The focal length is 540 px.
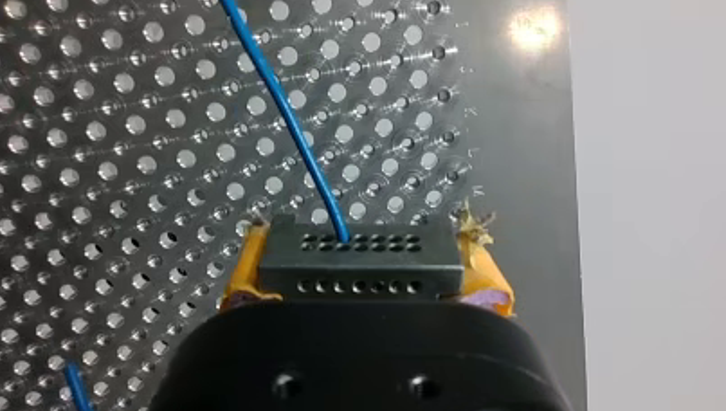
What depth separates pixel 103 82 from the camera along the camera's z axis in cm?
26.0

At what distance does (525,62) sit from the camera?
261 mm

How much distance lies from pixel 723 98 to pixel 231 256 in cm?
26.7

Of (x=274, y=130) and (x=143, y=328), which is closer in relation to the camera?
(x=274, y=130)

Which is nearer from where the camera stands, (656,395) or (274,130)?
(274,130)

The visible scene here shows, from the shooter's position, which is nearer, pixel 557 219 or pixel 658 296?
pixel 557 219

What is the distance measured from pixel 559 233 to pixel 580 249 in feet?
0.076

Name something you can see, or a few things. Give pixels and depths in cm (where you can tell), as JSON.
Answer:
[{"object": "blue cable", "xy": [287, 109]}, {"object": "black connector", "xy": [352, 249], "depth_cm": 12.0}]

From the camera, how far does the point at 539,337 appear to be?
0.300 meters

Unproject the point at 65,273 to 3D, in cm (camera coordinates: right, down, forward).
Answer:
(-15.8, 3.6, 28.5)

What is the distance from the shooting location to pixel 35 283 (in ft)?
0.941

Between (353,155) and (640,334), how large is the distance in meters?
0.198

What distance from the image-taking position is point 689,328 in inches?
12.40

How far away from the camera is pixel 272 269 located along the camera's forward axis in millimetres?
117

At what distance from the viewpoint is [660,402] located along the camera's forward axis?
327 millimetres

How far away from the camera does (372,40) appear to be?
0.257 metres

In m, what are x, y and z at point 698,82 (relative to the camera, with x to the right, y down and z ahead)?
(0.170, -0.062, 0.277)

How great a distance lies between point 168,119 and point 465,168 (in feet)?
0.491
